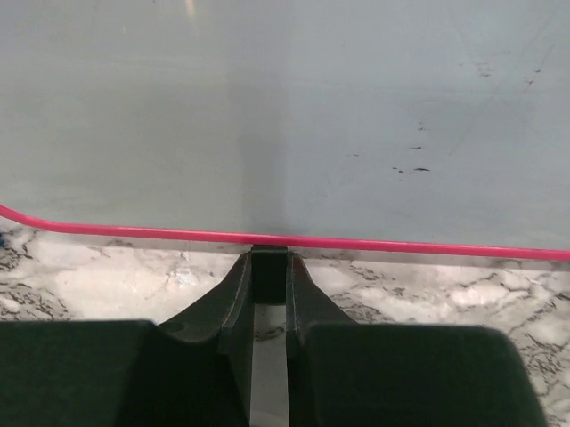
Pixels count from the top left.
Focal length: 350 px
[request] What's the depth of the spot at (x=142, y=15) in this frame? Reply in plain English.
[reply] Looking through the camera, the spot at (x=142, y=15) is about 16.9 cm away.
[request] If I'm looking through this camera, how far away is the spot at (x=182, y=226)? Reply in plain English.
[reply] The spot at (x=182, y=226) has a depth from the camera of 15.7 cm.
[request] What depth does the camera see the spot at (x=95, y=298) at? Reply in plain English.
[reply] The camera depth at the spot at (x=95, y=298) is 15.0 cm.
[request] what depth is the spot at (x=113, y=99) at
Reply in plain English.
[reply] Measured from the camera, the spot at (x=113, y=99) is 17.1 cm away.
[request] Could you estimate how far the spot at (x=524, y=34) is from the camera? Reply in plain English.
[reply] The estimated depth of the spot at (x=524, y=34) from the camera is 16.3 cm.
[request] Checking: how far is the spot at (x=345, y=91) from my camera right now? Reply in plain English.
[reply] The spot at (x=345, y=91) lies at roughly 16.7 cm from the camera.
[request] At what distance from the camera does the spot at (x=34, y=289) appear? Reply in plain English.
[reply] The camera depth at the spot at (x=34, y=289) is 15.1 cm.
